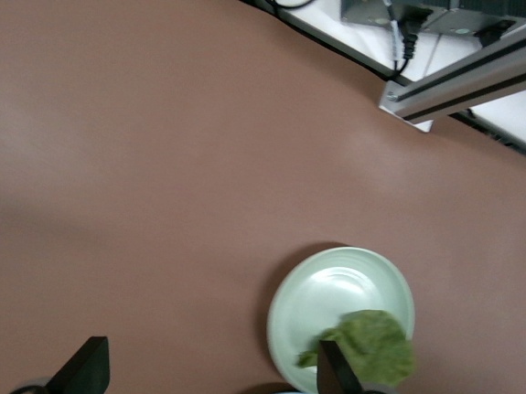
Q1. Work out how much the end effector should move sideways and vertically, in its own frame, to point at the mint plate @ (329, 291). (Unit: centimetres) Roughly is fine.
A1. Move the gripper 13 centimetres to the right and 5 centimetres down.

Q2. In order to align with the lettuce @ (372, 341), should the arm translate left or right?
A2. Right for the lettuce @ (372, 341).

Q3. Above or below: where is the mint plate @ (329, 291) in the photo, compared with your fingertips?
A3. In the photo, the mint plate @ (329, 291) is above the fingertips.

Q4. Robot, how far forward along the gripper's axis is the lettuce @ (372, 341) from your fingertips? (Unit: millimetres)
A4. I'd say 290 millimetres.

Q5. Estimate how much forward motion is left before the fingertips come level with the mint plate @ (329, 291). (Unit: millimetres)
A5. Looks like 296 millimetres.

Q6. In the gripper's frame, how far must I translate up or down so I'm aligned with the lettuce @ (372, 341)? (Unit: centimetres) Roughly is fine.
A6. The TCP, moving up or down in the end effector's frame to center on the lettuce @ (372, 341), needs to go 12 centimetres down.

